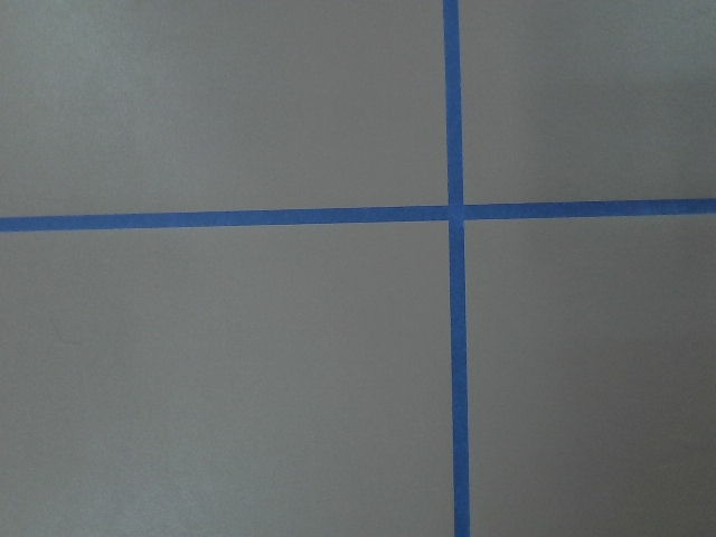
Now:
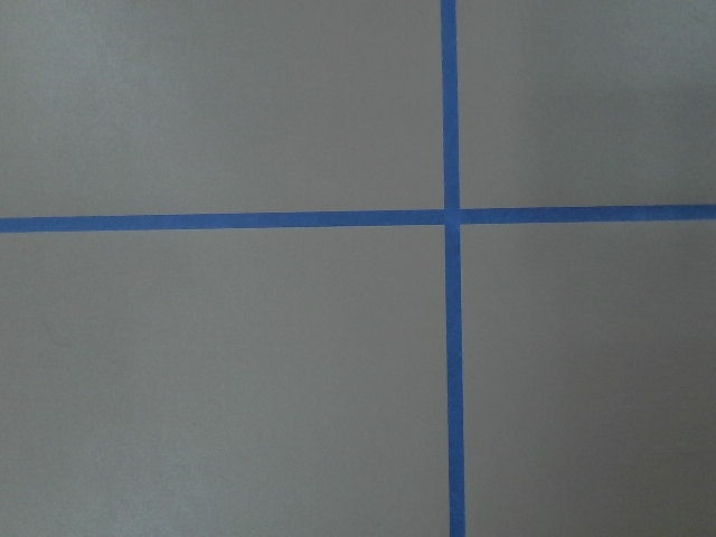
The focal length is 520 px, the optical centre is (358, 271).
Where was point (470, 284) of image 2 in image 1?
[474, 280]
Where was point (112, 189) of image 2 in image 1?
[118, 188]
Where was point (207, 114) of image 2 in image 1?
[211, 112]
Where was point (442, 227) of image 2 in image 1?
[446, 223]
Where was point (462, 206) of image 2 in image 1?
[466, 202]
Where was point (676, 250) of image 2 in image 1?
[681, 244]
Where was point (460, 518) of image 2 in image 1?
[465, 513]
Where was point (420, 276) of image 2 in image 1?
[423, 272]
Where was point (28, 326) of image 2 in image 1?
[36, 323]
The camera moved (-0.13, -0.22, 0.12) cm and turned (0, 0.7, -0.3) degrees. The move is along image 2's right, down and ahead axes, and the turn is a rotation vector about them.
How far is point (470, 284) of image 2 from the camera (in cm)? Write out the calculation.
Match in image 1: (474, 280)
Lens distortion: small
With the camera's turn undone = (474, 280) rotated by (0, -0.7, 0.3) degrees = (467, 281)
Parallax in x = 467 - 470 = -3 px, too small to triangulate
Estimated depth ≈ 33.8 cm
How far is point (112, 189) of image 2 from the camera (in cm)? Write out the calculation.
Match in image 1: (118, 188)
Lens distortion: small
With the camera's turn undone = (118, 188) rotated by (0, -0.7, 0.3) degrees = (111, 186)
Parallax in y = 186 - 189 = -3 px, too small to triangulate
Estimated depth ≈ 35.0 cm
